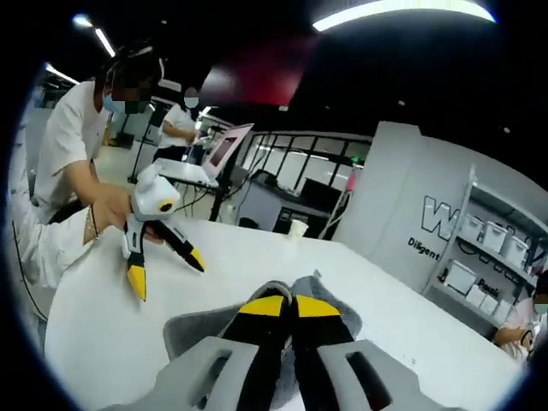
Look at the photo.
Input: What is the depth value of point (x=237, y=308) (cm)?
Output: 28.1
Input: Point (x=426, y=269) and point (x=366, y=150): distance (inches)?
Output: 99.9
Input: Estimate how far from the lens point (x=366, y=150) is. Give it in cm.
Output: 327.4
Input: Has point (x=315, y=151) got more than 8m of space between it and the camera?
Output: no
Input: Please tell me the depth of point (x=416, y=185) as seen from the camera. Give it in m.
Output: 2.069
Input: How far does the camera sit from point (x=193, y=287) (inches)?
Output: 11.2
